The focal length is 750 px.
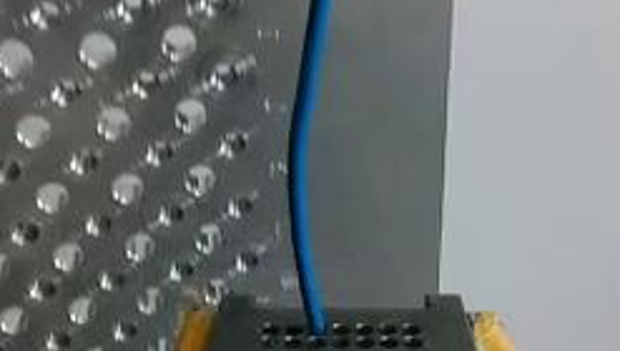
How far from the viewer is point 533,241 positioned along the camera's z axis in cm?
102.0

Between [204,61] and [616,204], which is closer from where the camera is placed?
[204,61]

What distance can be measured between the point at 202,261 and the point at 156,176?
31mm

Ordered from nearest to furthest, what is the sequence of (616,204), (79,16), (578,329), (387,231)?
1. (79,16)
2. (387,231)
3. (616,204)
4. (578,329)

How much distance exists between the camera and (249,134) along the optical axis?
0.689 feet

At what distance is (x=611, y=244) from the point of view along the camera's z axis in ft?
3.45

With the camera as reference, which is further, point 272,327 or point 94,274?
point 94,274

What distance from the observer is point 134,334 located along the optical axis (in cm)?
23.5

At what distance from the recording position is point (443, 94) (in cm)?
21.4

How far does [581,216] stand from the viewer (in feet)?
3.33

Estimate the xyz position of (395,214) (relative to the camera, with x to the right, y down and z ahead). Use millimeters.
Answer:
(26, 12, 230)

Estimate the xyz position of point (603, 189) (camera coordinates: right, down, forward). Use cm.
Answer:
(38.9, 1.8, 99.6)

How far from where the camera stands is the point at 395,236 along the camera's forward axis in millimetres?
234

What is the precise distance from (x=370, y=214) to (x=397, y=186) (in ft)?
0.04

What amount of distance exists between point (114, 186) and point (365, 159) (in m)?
0.07

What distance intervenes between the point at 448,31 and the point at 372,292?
0.09 meters

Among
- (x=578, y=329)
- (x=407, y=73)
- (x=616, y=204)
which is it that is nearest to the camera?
(x=407, y=73)

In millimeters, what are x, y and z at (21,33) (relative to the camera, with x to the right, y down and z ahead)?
(-70, -34, 189)

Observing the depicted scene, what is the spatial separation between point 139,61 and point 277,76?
0.117 ft

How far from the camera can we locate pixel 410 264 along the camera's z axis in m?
0.24

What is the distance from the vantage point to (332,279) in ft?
0.78

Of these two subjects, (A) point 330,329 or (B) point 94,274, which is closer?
(A) point 330,329
